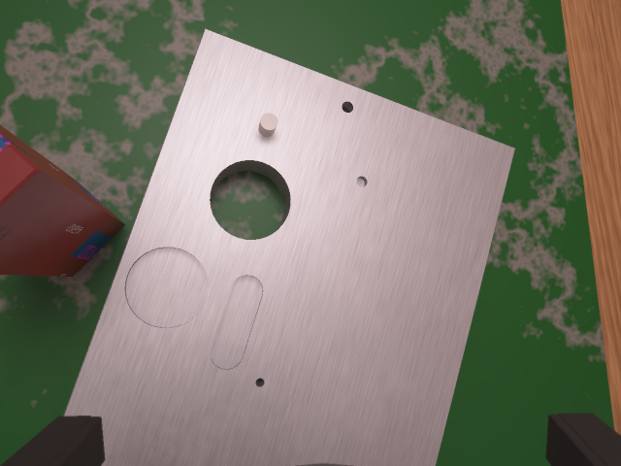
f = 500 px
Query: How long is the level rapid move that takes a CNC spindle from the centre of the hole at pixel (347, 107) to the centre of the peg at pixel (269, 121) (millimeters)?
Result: 44
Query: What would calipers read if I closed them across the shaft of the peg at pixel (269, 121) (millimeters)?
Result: 8
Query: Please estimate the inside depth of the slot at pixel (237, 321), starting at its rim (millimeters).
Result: 3
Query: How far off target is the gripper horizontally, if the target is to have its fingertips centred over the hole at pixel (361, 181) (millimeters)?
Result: 98
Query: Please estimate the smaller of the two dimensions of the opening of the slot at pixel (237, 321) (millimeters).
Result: 16
